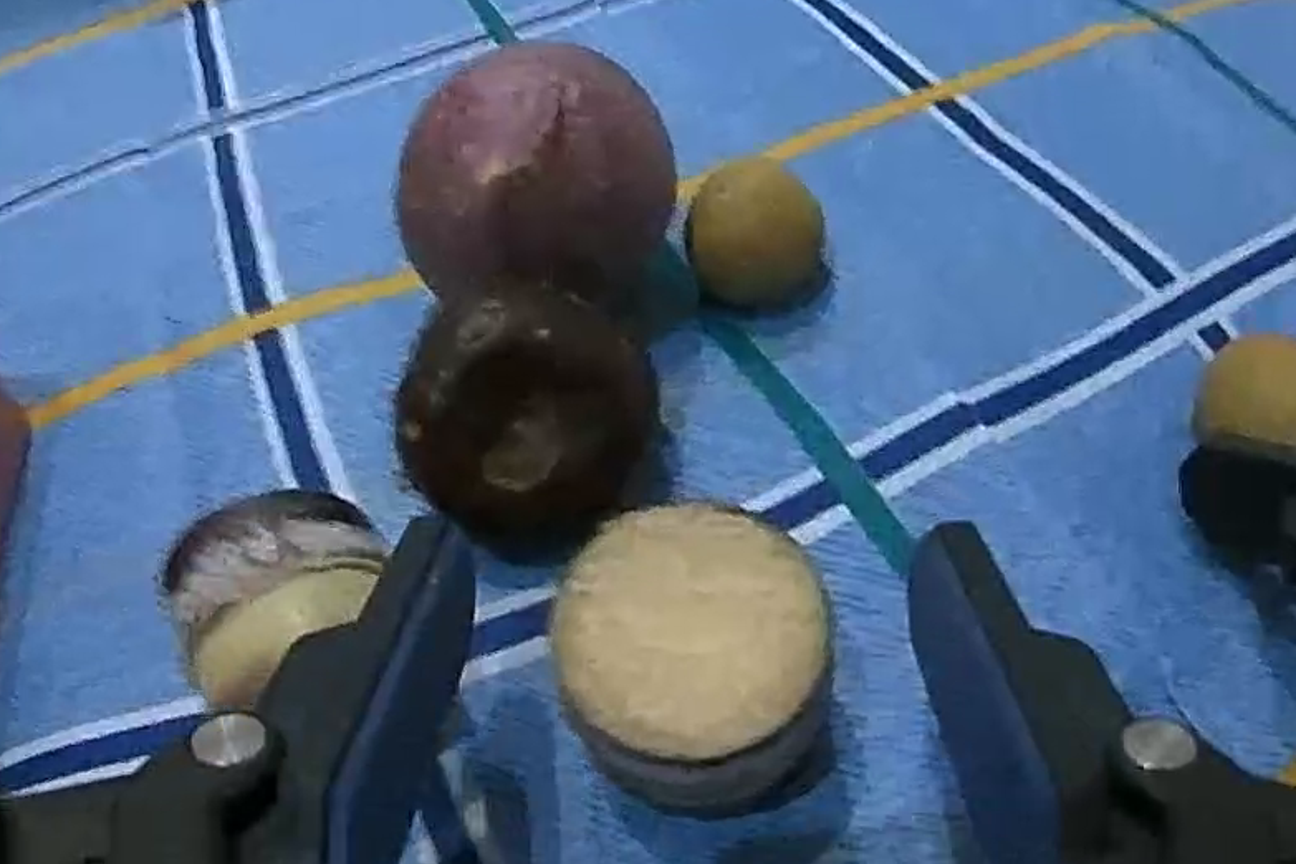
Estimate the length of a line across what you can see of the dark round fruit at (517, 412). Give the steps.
Actual size ≈ 3.7 cm
Edge pixels: (413, 353), (630, 476)
Size in the image = √((630 - 413)² + (476 - 353)²) = 249 px
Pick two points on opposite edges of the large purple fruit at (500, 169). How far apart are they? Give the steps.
Actual size ≈ 4.5 cm
Edge pixels: (401, 167), (674, 173)
Size in the image = √((674 - 401)² + (173 - 167)²) = 273 px
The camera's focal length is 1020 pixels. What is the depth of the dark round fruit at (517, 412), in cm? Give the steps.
Depth = focal length × actual size / size in the image = 1020 × 3.7 / 249 = 15.2 cm
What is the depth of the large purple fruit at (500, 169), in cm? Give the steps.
Depth = focal length × actual size / size in the image = 1020 × 4.5 / 273 = 16.8 cm
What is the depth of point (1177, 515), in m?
0.145
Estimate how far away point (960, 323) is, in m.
0.178
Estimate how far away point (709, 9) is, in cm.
26.1
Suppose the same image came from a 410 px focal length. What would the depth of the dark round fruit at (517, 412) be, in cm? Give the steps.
Depth = focal length × actual size / size in the image = 410 × 3.7 / 249 = 6.1 cm
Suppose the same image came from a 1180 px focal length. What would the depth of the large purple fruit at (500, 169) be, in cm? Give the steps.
Depth = focal length × actual size / size in the image = 1180 × 4.5 / 273 = 19.5 cm
